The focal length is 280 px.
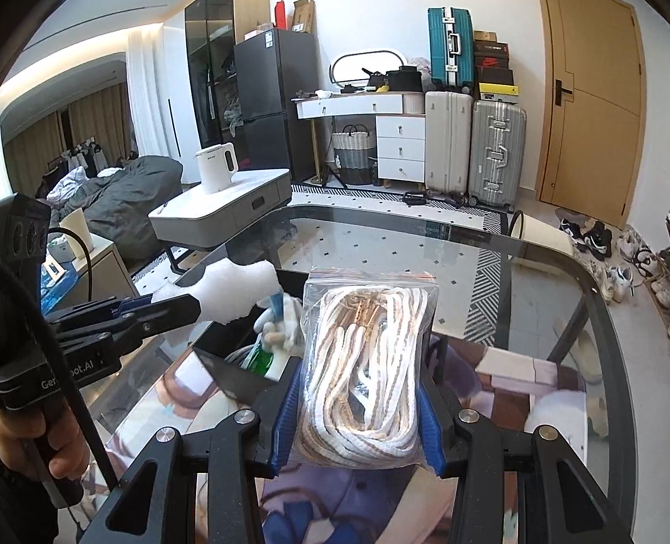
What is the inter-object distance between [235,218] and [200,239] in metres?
0.172

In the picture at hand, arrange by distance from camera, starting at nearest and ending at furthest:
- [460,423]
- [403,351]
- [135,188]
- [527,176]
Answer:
1. [460,423]
2. [403,351]
3. [135,188]
4. [527,176]

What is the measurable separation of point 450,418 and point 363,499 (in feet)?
0.478

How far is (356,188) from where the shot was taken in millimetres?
2059

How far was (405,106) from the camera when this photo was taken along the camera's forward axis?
61.14 inches

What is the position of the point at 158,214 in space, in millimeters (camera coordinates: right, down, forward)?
(-876, -302, 1151)

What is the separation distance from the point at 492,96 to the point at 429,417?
6.317 feet

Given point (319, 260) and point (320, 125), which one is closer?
point (319, 260)

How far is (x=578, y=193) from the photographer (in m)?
1.500

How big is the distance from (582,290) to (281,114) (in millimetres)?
2244

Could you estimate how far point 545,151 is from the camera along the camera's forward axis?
151.3 cm

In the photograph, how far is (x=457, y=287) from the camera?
1.167 feet

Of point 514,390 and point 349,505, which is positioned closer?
point 349,505

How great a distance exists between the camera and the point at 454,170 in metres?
1.610

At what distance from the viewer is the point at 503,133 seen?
4.204ft

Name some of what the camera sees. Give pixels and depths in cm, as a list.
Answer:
- small plush toy [280,323]: 21.6 cm

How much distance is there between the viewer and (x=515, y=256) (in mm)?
416

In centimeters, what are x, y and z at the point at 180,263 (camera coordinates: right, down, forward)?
(-89.3, -6.5, 141.2)
